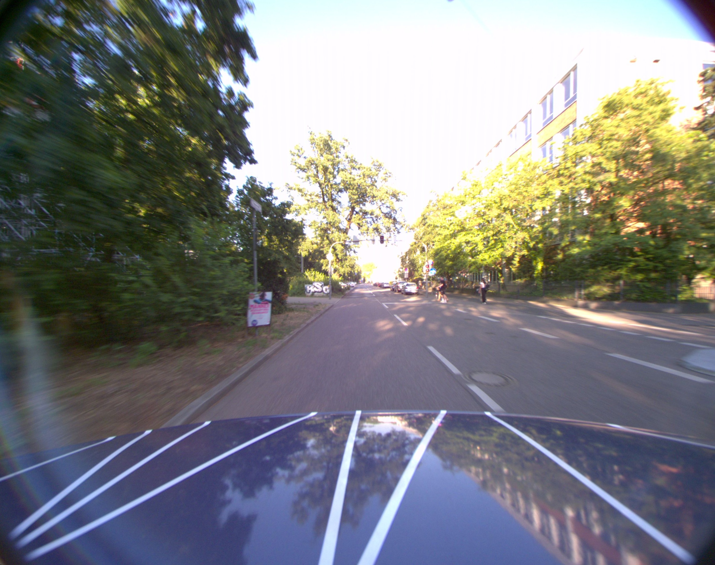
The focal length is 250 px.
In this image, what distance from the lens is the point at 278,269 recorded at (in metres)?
10.1

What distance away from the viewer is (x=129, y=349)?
547cm

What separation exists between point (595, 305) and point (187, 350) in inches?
674

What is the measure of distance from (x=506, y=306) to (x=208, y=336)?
15.2 m

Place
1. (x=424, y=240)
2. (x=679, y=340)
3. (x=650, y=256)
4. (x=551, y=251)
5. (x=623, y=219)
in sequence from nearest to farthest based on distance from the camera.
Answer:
(x=679, y=340)
(x=650, y=256)
(x=623, y=219)
(x=551, y=251)
(x=424, y=240)

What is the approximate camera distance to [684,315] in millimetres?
11170

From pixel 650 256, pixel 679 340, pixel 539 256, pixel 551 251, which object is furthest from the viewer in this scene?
pixel 551 251

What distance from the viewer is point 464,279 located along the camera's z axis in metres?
31.6

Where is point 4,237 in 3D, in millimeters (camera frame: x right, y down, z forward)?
(-5045, -685, 3571)

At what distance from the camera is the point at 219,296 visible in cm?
485

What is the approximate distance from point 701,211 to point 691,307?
164 inches

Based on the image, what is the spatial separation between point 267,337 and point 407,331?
4.32m

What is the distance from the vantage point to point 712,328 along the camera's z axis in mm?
8722

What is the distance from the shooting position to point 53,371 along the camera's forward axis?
3.60 m

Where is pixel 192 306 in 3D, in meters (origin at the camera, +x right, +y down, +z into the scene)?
(-3.04, 0.39, 4.57)

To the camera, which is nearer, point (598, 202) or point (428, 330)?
point (428, 330)

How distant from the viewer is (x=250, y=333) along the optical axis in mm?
6141

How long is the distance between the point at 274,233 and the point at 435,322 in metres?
7.43

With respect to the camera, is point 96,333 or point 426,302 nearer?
point 96,333

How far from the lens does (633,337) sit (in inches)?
282

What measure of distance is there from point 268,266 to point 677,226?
17.3 metres

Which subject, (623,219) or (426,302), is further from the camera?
(426,302)

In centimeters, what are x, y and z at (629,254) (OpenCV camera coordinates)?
(1259, -142, 1166)
